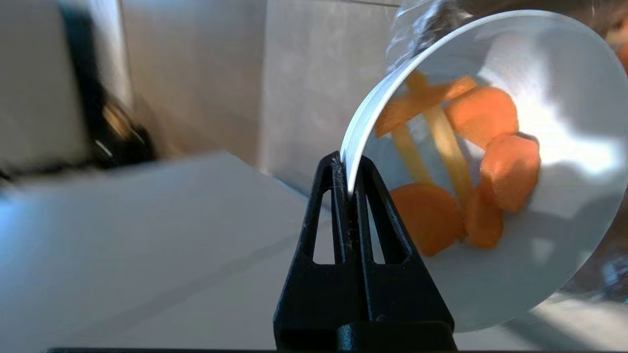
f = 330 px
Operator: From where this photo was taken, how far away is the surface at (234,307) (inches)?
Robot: Somewhere near 16 inches.
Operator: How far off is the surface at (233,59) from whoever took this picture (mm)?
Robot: It's 825 millimetres away.
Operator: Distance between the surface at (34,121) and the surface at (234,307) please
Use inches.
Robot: Somewhere around 73 inches.
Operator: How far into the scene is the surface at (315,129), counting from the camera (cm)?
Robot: 68 centimetres or so.
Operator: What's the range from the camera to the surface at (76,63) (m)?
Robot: I'd say 1.72 metres.
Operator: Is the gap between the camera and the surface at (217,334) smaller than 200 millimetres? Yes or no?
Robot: no
